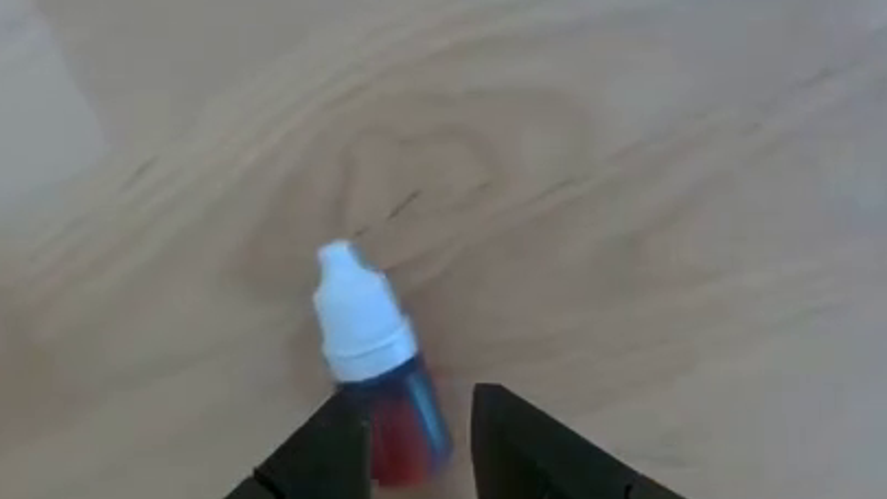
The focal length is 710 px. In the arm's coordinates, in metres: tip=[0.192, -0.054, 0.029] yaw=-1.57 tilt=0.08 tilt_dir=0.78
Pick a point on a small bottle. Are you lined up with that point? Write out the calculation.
Small bottle: at (371, 340)
Where the gripper would land: (409, 327)
Offset right in the picture ≈ -0.008 m
Offset up in the picture ≈ -0.002 m
Picture right, in the arm's axes = (cos(yaw), sin(yaw)) = (cos(-1.57), sin(-1.57)) = (0.001, -1.000)
Picture up, in the arm's axes = (-sin(yaw), cos(yaw)) = (1.000, 0.001)
Move = offset right · picture right + offset up · picture up = -0.008 · (0.001, -1.000) + (-0.002) · (1.000, 0.001) = (-0.002, 0.008) m
New position = tip + move = (0.192, -0.054) + (-0.002, 0.008) = (0.190, -0.046) m
Length of the move = √((-0.002)² + 0.008²) = 0.008 m
Lined up (within 0.02 m)? 0.008 < 0.02, so yes
